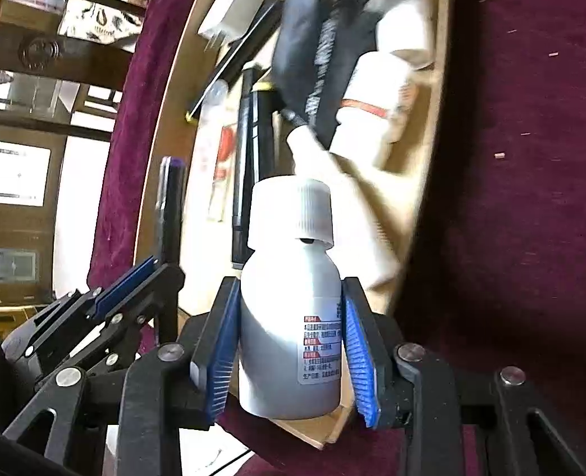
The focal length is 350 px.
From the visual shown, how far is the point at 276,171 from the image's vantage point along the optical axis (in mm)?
220

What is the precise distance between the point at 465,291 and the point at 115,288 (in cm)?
19.8

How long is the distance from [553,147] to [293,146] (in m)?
0.146

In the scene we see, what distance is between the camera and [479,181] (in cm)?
15.7

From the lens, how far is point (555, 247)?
0.136 metres

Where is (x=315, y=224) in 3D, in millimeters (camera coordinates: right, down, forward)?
(7, -4, 110)

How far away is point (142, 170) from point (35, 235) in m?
2.937

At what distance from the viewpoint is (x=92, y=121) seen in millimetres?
1730

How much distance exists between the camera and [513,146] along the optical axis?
146mm

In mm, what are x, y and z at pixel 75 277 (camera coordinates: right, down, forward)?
(-1606, 333, 2197)

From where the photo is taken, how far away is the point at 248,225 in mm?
226

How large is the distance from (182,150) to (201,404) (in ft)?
0.786

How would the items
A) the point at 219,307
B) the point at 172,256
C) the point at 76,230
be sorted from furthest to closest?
1. the point at 76,230
2. the point at 172,256
3. the point at 219,307

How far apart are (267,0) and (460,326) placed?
0.258m

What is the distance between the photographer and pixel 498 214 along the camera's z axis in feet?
0.500

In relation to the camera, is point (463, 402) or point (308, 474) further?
point (308, 474)

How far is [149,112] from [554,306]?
370 millimetres

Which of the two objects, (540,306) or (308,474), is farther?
(308,474)

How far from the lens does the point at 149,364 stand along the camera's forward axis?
7.8cm

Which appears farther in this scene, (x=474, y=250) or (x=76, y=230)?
(x=76, y=230)

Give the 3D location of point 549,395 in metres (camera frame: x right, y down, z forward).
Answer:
(0.137, 0.089, 0.134)

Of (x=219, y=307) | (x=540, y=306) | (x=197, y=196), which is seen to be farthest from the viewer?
(x=197, y=196)

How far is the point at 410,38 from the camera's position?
0.473 feet
